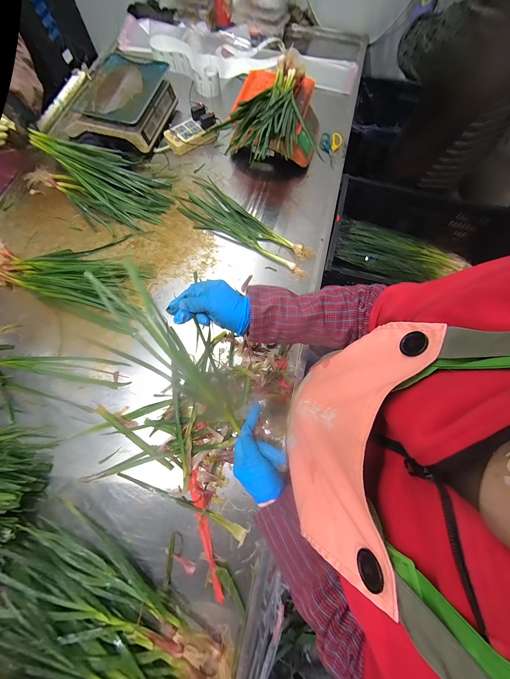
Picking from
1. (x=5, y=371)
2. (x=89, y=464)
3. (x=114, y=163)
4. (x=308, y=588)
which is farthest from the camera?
(x=114, y=163)

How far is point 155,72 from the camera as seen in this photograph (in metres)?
0.795

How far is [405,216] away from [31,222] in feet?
4.294

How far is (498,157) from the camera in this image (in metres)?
0.985

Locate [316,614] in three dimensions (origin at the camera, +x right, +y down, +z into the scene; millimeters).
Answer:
(80, 359, 292)

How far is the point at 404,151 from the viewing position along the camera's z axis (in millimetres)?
1080

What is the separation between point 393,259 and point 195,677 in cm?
109.2

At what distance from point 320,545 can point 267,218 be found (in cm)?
81.8

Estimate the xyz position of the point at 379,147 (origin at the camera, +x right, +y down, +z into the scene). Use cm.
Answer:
(60.8, -94.3, 109.4)

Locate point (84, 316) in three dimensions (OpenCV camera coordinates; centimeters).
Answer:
(-48.7, -6.7, 63.9)

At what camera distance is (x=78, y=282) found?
0.648m

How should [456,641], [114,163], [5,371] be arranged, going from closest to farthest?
[456,641], [5,371], [114,163]

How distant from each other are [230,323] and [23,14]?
1.900 m

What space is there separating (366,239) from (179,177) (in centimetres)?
69.7

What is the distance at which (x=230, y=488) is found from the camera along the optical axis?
0.518 metres

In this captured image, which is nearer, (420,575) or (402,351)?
(420,575)

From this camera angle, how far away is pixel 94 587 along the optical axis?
444 millimetres

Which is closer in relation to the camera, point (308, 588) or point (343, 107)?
point (308, 588)

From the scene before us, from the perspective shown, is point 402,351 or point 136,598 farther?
point 136,598

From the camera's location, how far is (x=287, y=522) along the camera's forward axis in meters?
0.345

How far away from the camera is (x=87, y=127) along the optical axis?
75.7 cm

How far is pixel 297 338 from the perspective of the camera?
38.5 cm

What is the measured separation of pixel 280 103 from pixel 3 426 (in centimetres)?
115.8
